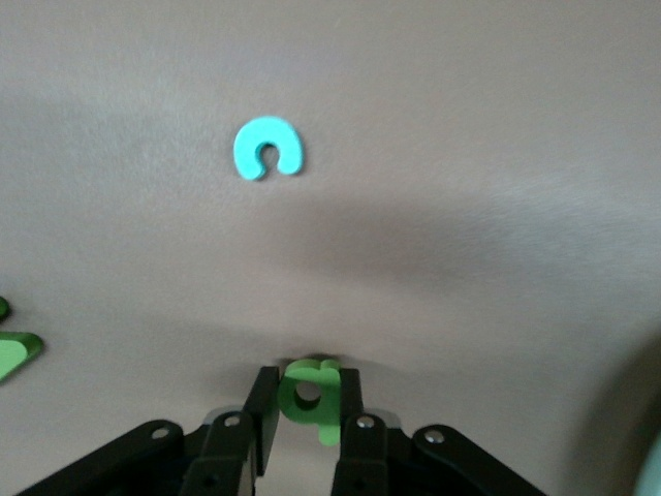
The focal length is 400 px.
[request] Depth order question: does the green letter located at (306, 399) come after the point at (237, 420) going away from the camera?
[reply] yes
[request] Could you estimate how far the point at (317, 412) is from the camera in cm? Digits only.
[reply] 15.7
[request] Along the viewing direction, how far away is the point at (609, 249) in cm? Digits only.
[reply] 16.1
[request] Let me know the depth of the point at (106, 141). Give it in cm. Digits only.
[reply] 15.3
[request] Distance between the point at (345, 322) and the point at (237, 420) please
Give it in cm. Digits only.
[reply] 6.1
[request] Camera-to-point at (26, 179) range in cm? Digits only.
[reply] 15.5
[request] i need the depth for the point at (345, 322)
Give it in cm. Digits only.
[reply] 16.5
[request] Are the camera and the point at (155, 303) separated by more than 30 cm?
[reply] no
